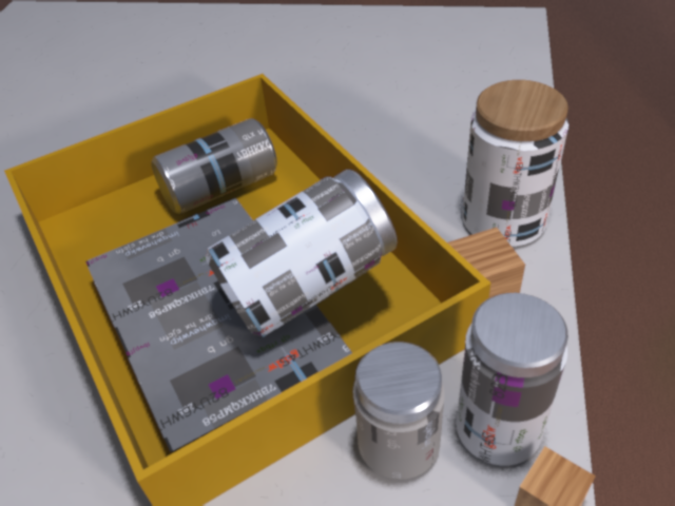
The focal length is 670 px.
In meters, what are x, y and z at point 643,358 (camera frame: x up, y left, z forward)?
(-0.223, -0.645, 1.404)

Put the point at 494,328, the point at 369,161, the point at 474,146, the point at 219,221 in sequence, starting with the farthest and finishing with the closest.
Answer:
the point at 369,161
the point at 219,221
the point at 474,146
the point at 494,328

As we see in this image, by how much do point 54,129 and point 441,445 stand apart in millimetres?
643

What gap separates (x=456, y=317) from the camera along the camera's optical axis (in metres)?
0.54

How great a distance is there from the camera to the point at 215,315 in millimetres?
579

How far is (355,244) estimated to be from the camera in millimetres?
518

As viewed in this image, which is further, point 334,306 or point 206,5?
point 206,5

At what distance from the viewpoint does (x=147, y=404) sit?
562mm

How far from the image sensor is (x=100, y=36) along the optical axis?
1.03m

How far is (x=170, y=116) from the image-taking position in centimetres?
74.2

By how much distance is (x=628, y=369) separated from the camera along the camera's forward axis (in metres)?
1.39

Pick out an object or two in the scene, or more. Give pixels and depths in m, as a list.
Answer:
- book (201, 330): 0.569 m
- can (214, 166): 0.694 m
- jar (514, 159): 0.580 m

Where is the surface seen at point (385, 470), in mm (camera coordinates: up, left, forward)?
(-161, -35, 493)

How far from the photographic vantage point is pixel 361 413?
0.46 metres

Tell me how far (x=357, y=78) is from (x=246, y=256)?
0.47 meters

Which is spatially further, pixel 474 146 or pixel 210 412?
pixel 474 146

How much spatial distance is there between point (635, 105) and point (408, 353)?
6.072ft

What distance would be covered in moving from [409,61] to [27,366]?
61.5 cm
